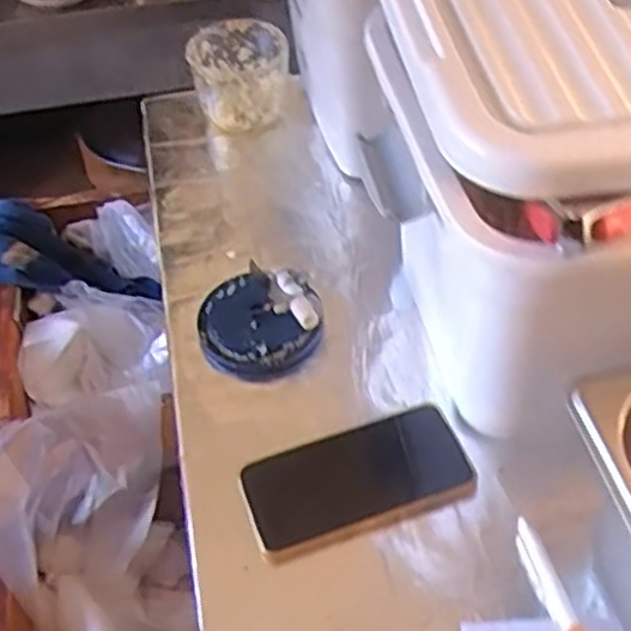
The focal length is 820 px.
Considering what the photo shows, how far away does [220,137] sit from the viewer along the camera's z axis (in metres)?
0.841

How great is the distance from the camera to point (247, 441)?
23.82 inches

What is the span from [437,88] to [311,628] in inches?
13.21

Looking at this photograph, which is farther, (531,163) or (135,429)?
(135,429)

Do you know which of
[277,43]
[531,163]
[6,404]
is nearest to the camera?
[531,163]

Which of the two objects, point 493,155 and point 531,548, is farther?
point 531,548

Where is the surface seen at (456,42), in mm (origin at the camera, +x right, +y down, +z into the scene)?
(82, -159, 486)

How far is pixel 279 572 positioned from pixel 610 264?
11.49 inches

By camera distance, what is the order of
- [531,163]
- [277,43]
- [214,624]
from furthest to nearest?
[277,43], [214,624], [531,163]

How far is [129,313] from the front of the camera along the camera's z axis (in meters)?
0.828

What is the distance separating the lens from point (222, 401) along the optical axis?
0.626m

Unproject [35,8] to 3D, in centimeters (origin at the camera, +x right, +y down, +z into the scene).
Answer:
(-48.1, -52.6, 141.9)

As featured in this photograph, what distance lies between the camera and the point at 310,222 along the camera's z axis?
763mm

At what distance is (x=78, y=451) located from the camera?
641mm

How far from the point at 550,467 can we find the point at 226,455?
0.230m

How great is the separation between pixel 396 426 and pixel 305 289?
13.2 cm

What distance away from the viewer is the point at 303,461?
598 mm

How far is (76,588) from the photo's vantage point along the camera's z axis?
678mm

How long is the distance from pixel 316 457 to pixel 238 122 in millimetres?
388

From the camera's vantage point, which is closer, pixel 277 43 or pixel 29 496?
pixel 29 496

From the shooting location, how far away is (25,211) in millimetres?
868

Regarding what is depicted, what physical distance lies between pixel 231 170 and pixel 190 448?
1.042ft

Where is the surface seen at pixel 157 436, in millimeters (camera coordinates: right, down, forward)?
(-128, 98, 660)
